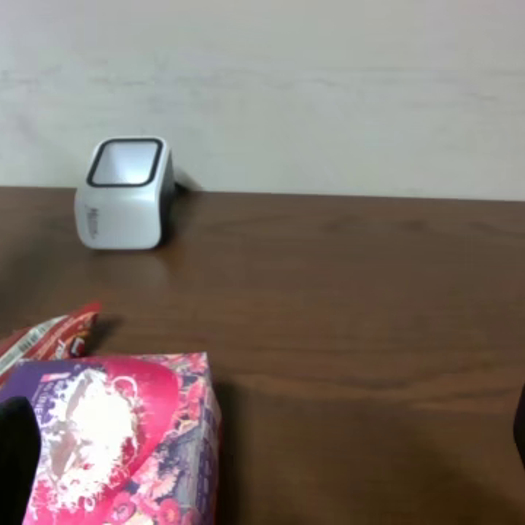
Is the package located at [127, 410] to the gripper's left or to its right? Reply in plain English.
Measured against the claw, the package located at [127, 410] lies left.
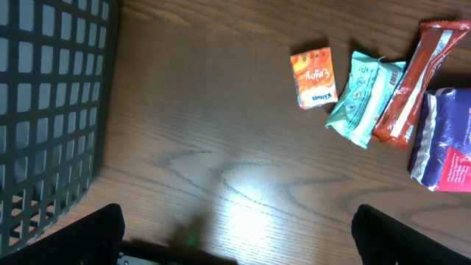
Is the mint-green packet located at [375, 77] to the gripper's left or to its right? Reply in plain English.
Measured against the claw, the mint-green packet located at [375, 77] lies right.
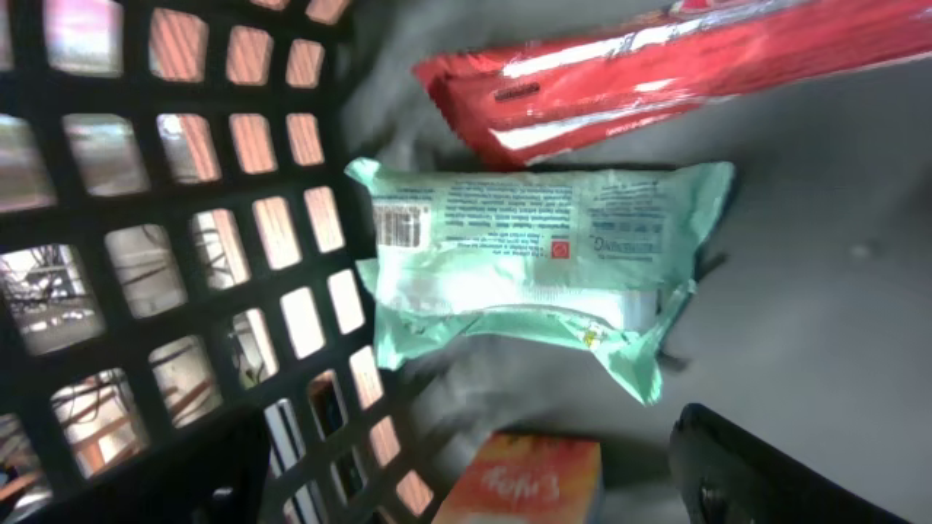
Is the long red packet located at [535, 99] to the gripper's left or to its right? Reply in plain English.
Measured against the claw, the long red packet located at [535, 99] lies right.
